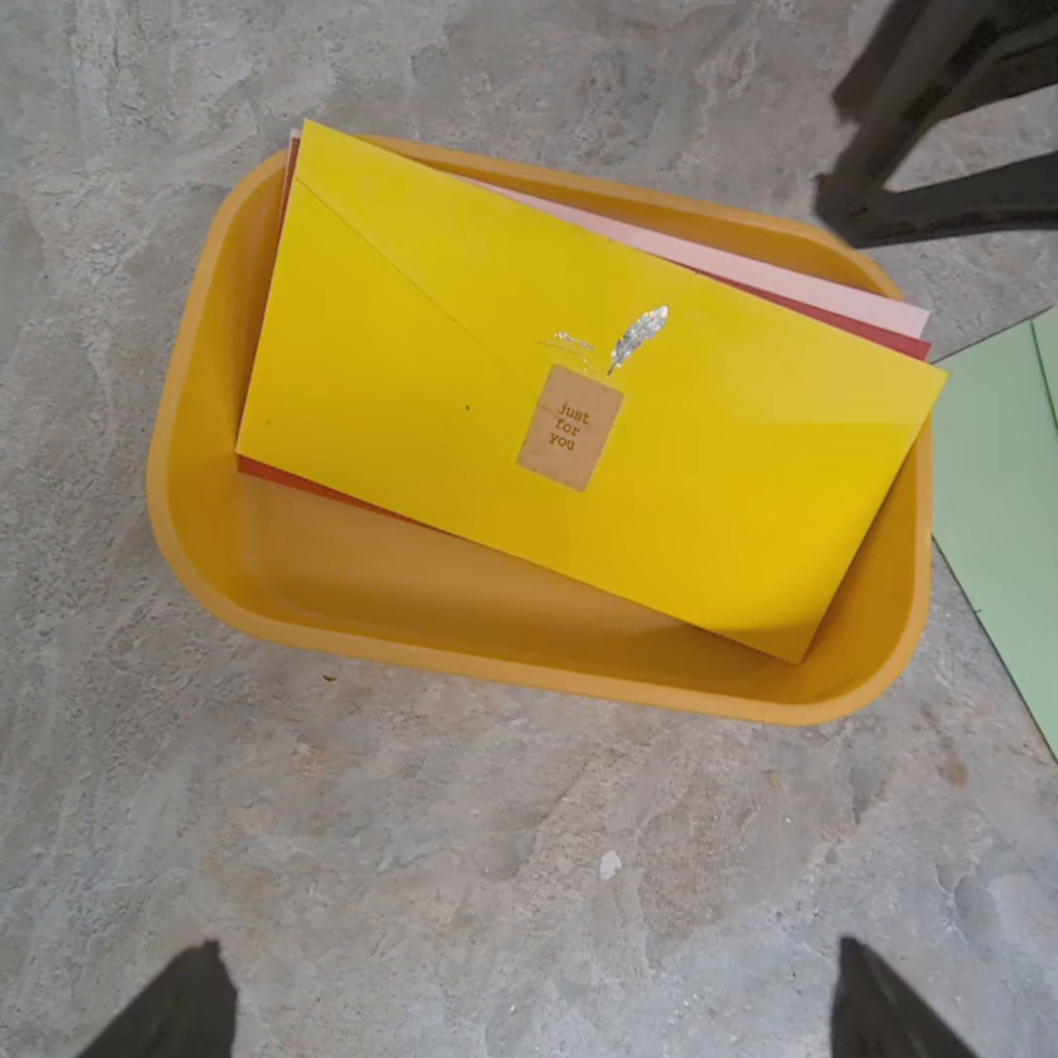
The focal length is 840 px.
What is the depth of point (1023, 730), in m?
0.321
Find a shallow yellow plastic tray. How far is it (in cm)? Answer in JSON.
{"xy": [312, 572], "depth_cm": 30.4}
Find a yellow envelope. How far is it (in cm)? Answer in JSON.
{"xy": [695, 483], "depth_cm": 28.0}
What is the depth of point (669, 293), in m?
0.259
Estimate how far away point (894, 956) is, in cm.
29.5
